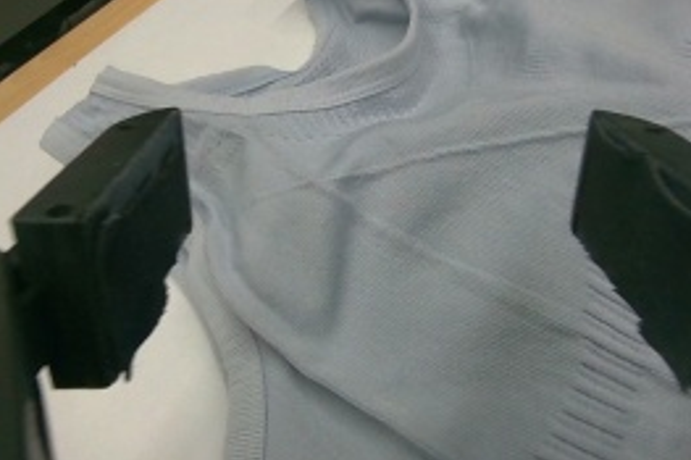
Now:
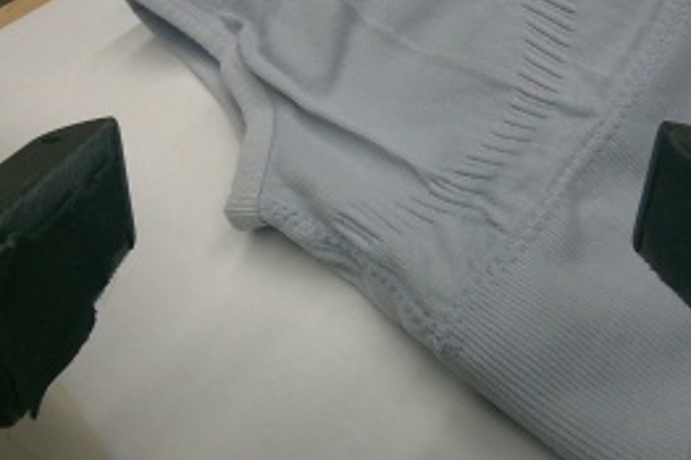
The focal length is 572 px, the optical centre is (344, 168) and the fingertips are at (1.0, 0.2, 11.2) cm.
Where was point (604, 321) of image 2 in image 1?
out of view
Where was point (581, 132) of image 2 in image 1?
out of view
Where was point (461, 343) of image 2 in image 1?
out of view
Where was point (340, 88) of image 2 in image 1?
[344, 323]
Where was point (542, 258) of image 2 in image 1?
out of view
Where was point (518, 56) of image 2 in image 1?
[580, 282]
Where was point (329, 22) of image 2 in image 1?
[320, 229]
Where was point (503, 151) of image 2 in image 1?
[584, 451]
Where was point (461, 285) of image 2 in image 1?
out of view
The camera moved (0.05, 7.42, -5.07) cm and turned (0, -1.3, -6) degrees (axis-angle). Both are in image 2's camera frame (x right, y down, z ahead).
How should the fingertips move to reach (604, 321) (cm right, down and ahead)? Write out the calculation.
Same point in image 1: out of view, so can't triangulate
Estimated depth ≈ 14.4 cm
Right of the camera = (x − centre x) × depth / focal length = (604 − 344) × 14.4 / 572 = 6.5 cm
Down from the camera = (y − centre y) × depth / focal length = (321 − 168) × 14.4 / 572 = 3.9 cm
From the fingertips = (right, down, depth) − fingertips = (6.5, 3.9, 14.4) − (1.0, 0.2, 11.2) = (5.5, 3.7, 3.2) cm
Is that point where the fingertips would close? no
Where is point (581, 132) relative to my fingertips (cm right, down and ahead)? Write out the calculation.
Same point in image 1: out of view, so can't triangulate
Estimated depth ≈ 17.1 cm
Right of the camera = (x − centre x) × depth / focal length = (581 − 344) × 17.1 / 572 = 7.1 cm
Down from the camera = (y − centre y) × depth / focal length = (132 − 168) × 17.1 / 572 = -1.1 cm
From the fingertips = (right, down, depth) − fingertips = (7.1, -1.1, 17.1) − (1.0, 0.2, 11.2) = (6.1, -1.3, 5.9) cm
Is that point where the fingertips would close? no
